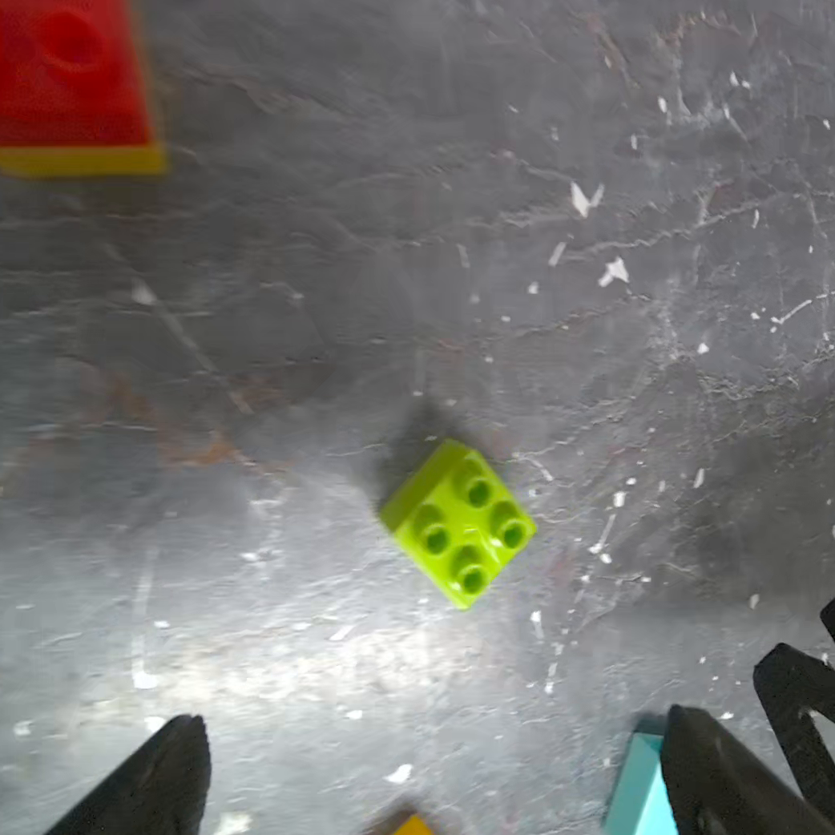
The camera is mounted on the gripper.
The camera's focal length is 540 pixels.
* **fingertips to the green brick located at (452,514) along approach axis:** 0.059 metres
